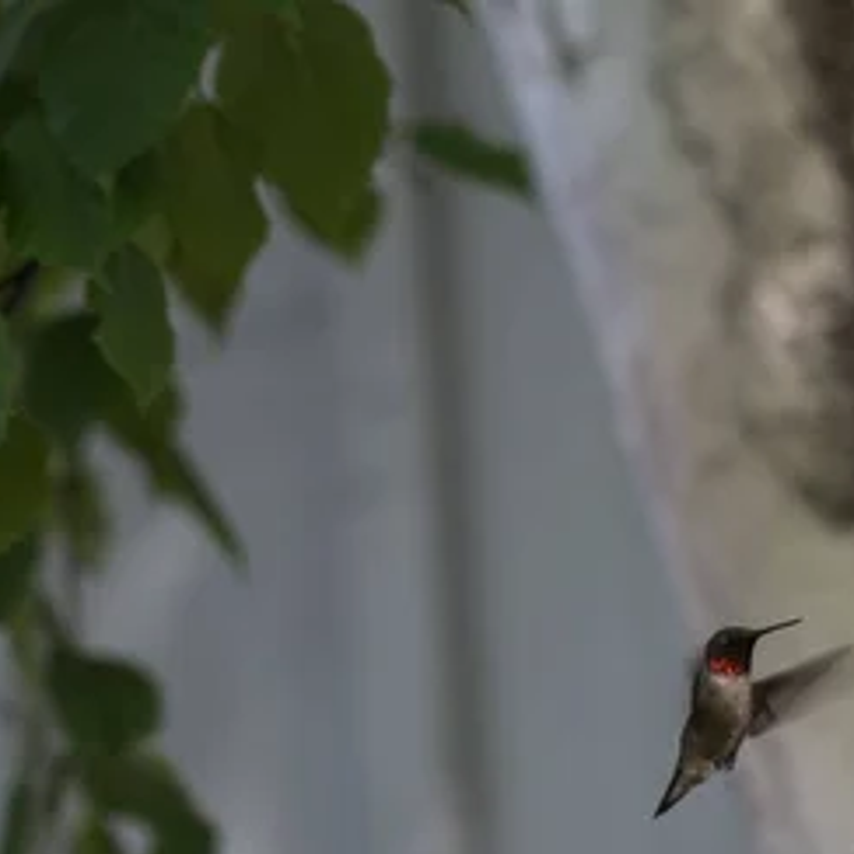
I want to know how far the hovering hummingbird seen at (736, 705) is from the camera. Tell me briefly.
I'd estimate 1172 millimetres.
